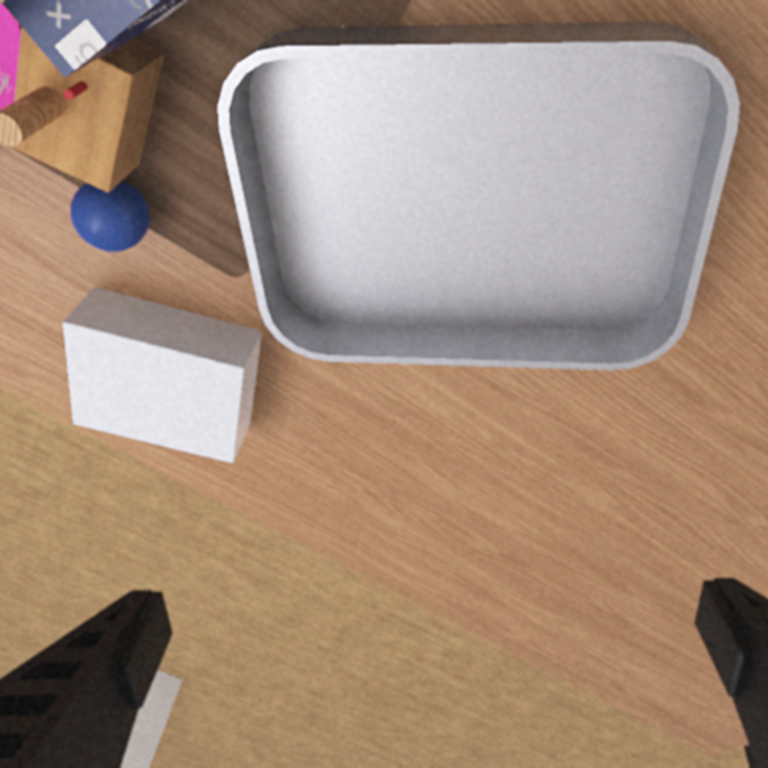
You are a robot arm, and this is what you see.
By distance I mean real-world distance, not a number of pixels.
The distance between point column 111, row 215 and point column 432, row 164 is 18.3 cm.
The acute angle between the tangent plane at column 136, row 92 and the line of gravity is 1 deg.
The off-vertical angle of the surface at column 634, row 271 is 90 deg.
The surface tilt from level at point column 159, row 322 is 90 deg.
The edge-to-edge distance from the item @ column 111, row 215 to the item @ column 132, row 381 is 5.3 cm.
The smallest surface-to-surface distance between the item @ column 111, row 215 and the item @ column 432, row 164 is 6.4 cm.
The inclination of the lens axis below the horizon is 50 deg.
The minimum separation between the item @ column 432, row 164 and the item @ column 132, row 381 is 3.4 cm.
